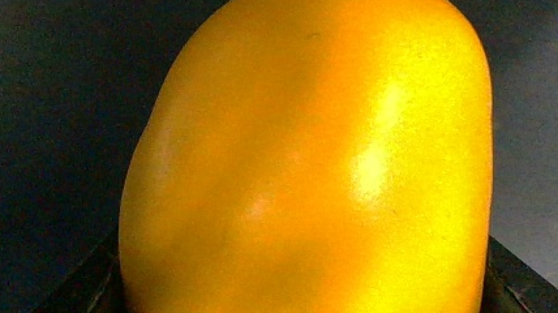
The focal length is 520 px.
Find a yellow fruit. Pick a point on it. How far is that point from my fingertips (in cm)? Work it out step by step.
Where the fingertips would meet: pixel (295, 236), depth ≈ 10.0 cm
Yellow fruit: pixel (308, 191), depth ≈ 6.6 cm
Forward = object depth - fingertip depth = 6.6 - 10.0 = -3.4 cm
Right of the fingertips ≈ -0.1 cm
Down from the fingertips ≈ -1.3 cm
Straight-line distance = √(forward² + right² + down²) = √((-3.4)² + (-0.1)² + (-1.3)²) = 3.6 cm
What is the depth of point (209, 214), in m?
0.069
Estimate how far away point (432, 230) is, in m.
0.068
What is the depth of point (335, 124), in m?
0.066
